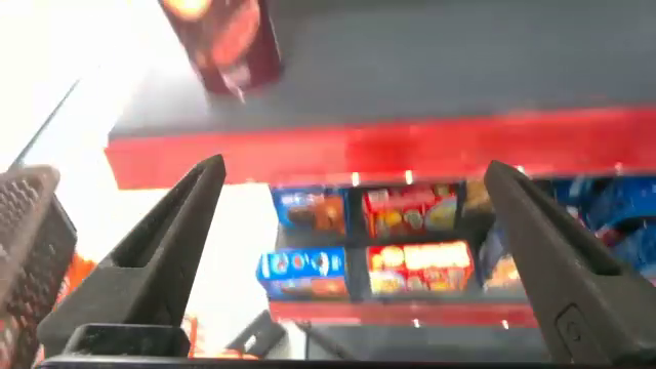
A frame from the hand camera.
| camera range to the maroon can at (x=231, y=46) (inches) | 8.3 |
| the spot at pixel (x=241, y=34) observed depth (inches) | 8.2 |
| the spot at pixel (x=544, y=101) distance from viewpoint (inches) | 7.9 |
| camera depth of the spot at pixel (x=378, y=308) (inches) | 21.2 |
